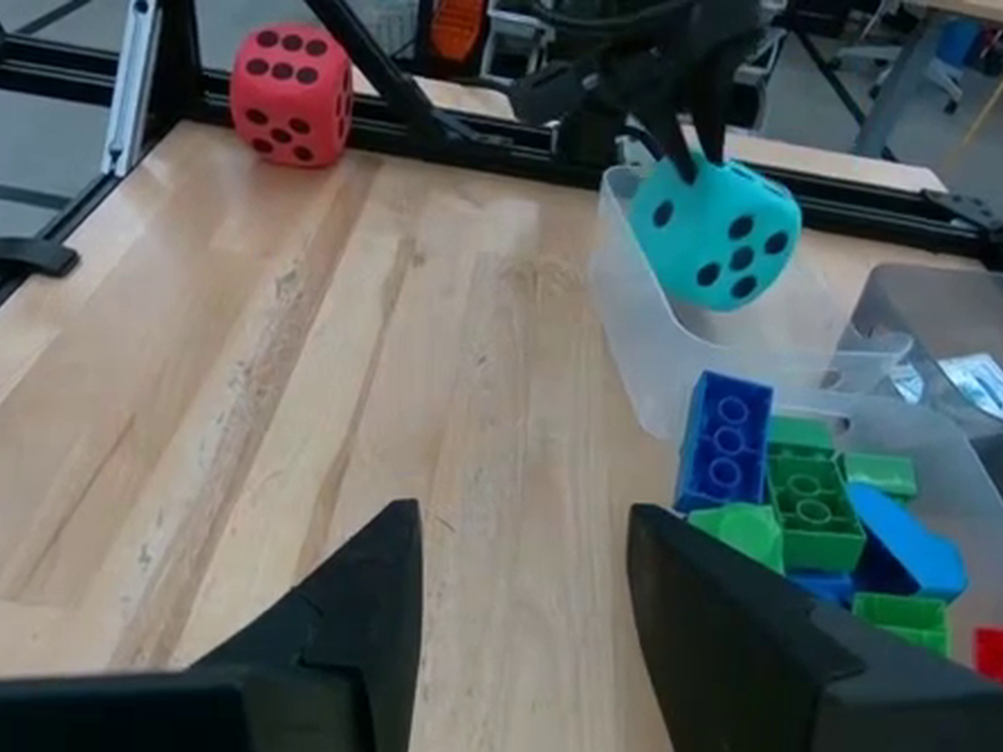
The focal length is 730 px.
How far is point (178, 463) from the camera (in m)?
0.367
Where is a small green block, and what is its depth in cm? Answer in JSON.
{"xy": [905, 616], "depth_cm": 27.4}
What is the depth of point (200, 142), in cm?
60.5
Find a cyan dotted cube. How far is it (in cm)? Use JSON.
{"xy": [716, 227], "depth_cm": 42.9}
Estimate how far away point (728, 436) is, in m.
0.315
